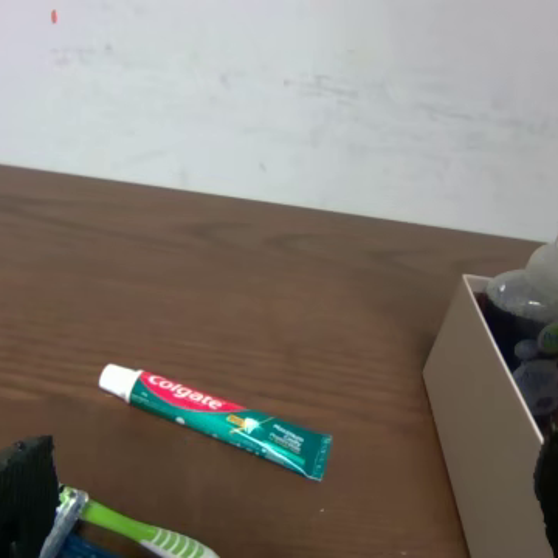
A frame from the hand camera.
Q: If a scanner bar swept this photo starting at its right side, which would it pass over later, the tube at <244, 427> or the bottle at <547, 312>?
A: the tube
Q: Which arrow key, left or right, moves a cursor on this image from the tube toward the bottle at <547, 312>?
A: right
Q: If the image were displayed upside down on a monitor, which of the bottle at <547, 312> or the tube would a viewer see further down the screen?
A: the bottle
